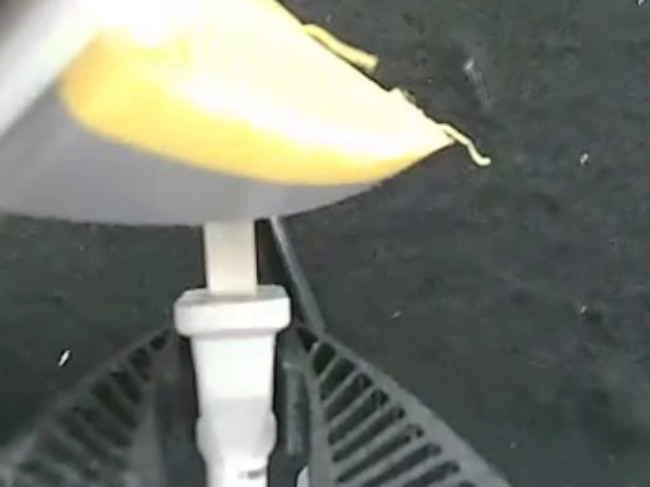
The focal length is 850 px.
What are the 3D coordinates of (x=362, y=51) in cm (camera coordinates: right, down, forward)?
(1.0, -5.3, 23.3)

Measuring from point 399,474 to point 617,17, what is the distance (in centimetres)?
20.9

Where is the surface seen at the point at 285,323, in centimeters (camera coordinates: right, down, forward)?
(-0.6, 1.1, 12.1)

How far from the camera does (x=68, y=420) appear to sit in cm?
10.2

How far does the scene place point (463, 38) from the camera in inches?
9.63

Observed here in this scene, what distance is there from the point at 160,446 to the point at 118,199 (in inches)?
1.42

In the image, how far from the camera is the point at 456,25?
0.246 metres

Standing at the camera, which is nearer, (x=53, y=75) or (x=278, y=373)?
(x=53, y=75)

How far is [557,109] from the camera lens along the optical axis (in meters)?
0.245

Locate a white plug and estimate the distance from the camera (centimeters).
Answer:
[221,444], 12.1 centimeters

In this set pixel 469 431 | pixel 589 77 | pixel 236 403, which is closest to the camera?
pixel 236 403

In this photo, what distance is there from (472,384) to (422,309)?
0.071ft

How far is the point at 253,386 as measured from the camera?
12.1 centimetres

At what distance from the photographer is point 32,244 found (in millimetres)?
192

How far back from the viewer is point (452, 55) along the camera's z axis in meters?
0.241

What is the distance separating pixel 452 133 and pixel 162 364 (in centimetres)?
13.8

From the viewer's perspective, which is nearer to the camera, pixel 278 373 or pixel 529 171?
pixel 278 373

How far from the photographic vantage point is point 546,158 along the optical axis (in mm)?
238
